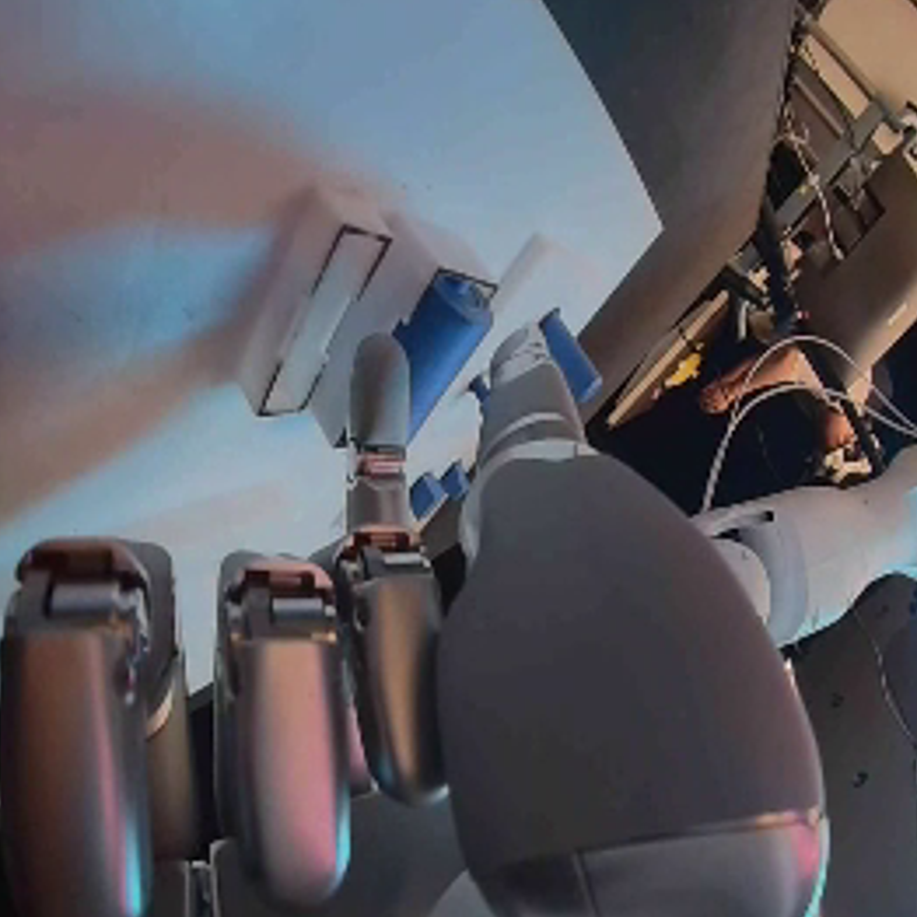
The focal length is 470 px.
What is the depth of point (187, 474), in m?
0.145
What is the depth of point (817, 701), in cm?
217.2
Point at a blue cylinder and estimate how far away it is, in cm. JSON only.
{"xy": [453, 313], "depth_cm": 13.5}
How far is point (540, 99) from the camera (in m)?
0.127
